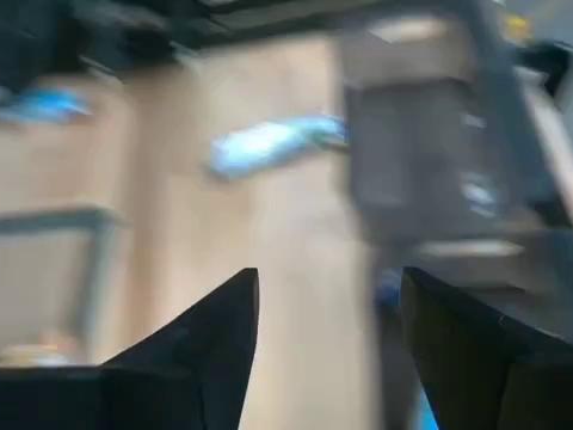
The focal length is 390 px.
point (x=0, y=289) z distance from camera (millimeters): 374
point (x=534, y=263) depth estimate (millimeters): 292
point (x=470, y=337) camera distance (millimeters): 68
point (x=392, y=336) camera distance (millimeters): 289
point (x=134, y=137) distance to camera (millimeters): 436
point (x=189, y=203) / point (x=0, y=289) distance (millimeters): 199
